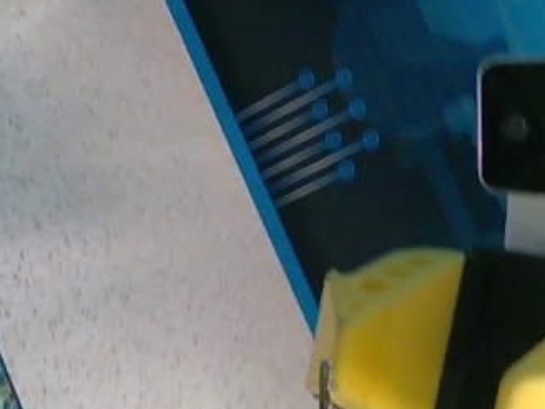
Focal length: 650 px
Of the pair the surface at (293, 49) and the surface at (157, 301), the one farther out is the surface at (293, 49).
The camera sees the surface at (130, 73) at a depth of 59 centimetres.
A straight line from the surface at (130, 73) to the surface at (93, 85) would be 6 centimetres long.
